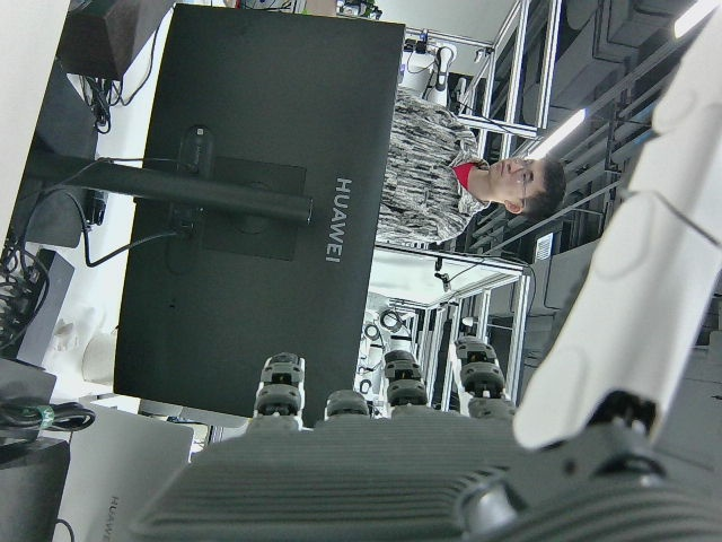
- camera-to-point at (332, 209) distance: 66.3cm
- distant one of the point at (282, 122), the point at (293, 410): the point at (282, 122)
- the point at (561, 524) z distance from camera: 8.0cm
- the point at (561, 524)–the point at (439, 146) distance: 202.9cm
- farther of the point at (439, 146) and the point at (426, 490): the point at (439, 146)
- the point at (646, 422) observed depth: 8.8cm
- Euclidean distance the point at (426, 490) to the point at (332, 209): 58.0cm
